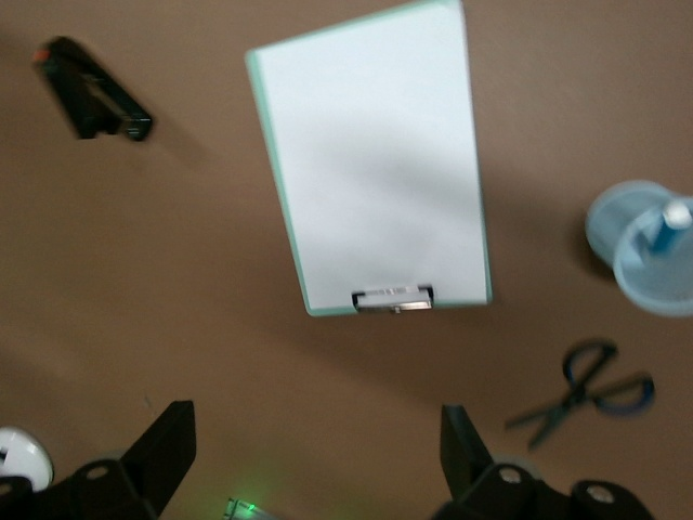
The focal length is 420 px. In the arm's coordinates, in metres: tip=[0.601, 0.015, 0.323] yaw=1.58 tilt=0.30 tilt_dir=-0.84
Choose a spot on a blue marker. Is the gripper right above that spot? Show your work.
Blue marker: pixel (677, 221)
Going straight down, the gripper lands at: (402, 227)
Error right in the picture ~ 0.203 m
Error up in the picture ~ 0.042 m
Picture right, in the arm's axes = (cos(yaw), sin(yaw)) = (cos(1.58), sin(1.58)) = (-0.009, 1.000)
Picture up, in the arm's axes = (-sin(yaw), cos(yaw)) = (-1.000, -0.009)
Move = error right * picture right + error up * picture up = 0.203 * (-0.009, 1.000) + 0.042 * (-1.000, -0.009) = (-0.044, 0.203) m
New position = tip + move = (0.601, 0.015) + (-0.044, 0.203) = (0.557, 0.218) m
Distance to move = sqrt((-0.044)**2 + 0.203**2) = 0.208 m
Lined up (within 0.02 m)? 0.208 >= 0.02, so no
